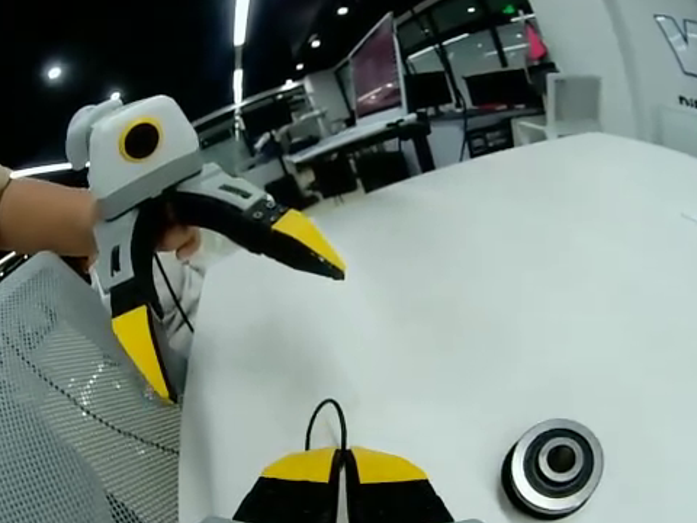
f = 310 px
Query: How far off is the spot at (199, 73) from whoever took this picture, in metres? Answer in a sentence.
Result: In this image, the depth of the spot at (199, 73) is roughly 3.00 meters.
Query: How far off is the spot at (237, 90) from whoever took this picture, in metres? Answer in a sentence.
Result: In this image, the depth of the spot at (237, 90) is roughly 3.75 meters.
Query: How far off is the wheel at pixel (552, 465) from whoever took this picture, in metres? Answer in a sentence.
Result: In this image, the depth of the wheel at pixel (552, 465) is roughly 0.08 meters.
Query: How far off is the spot at (431, 298) from whoever took this picture, in metres? Answer in a sentence.
Result: In this image, the depth of the spot at (431, 298) is roughly 0.22 meters.
Query: How far off is the spot at (439, 54) from whoever took this picture, in metres? Answer in a sentence.
Result: In this image, the depth of the spot at (439, 54) is roughly 3.05 meters.
Query: How far off is the spot at (127, 157) from whoever took this picture, in metres? Answer in a sentence.
Result: In this image, the depth of the spot at (127, 157) is roughly 0.14 meters.
Query: Estimate the camera's range to the spot at (331, 77). Give it in metres. Answer in a sentence.
Result: The estimated depth of the spot at (331, 77) from the camera is 4.28 meters.
